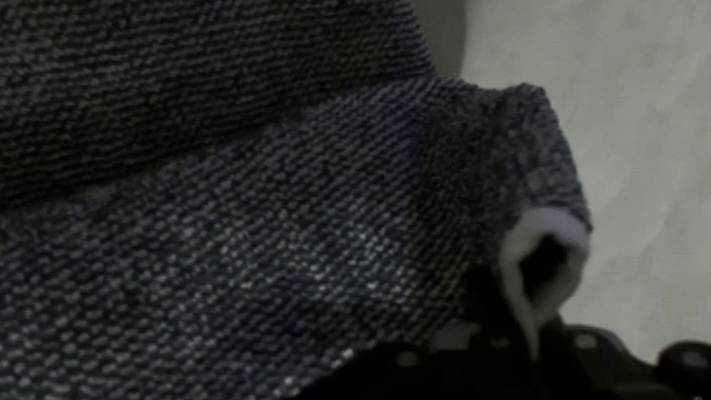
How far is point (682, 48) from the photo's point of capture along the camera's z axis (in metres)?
0.340

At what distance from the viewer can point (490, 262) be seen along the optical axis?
0.497ft

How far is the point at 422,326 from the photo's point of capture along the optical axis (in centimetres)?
16.0

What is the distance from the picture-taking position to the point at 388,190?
6.87 inches

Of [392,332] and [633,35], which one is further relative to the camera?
[633,35]

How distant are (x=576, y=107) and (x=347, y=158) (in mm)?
184

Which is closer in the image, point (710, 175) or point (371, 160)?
point (371, 160)

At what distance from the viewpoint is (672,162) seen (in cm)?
37.3

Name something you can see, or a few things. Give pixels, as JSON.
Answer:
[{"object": "towel", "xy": [130, 345]}]

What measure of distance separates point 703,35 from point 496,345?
0.966 feet

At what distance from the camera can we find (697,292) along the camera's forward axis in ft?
1.446

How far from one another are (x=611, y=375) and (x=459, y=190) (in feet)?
0.224

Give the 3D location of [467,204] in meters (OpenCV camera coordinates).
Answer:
(0.028, 0.001, 0.165)

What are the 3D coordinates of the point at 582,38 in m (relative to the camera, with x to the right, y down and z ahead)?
(0.106, -0.075, 0.305)

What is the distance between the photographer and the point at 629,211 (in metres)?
0.371

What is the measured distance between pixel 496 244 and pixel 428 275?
0.024m

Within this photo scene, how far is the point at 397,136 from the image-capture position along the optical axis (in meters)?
0.184

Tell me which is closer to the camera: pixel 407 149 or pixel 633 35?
pixel 407 149
